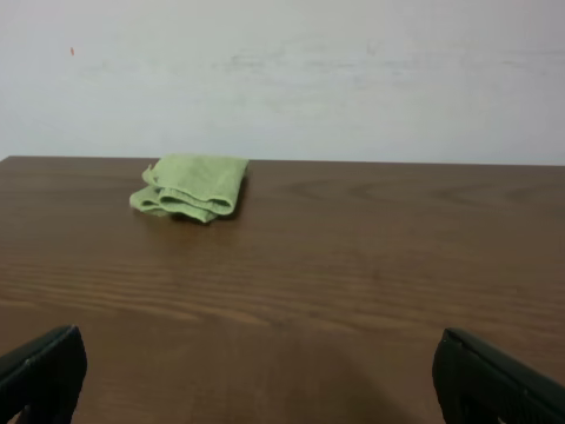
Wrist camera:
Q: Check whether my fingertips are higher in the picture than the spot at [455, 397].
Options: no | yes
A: yes
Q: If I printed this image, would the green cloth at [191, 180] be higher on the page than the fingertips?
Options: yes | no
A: yes
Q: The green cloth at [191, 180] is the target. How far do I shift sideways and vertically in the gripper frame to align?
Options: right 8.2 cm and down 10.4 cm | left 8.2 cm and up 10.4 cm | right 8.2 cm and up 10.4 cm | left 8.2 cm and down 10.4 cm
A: left 8.2 cm and down 10.4 cm
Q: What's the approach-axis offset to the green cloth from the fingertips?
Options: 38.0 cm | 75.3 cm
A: 38.0 cm
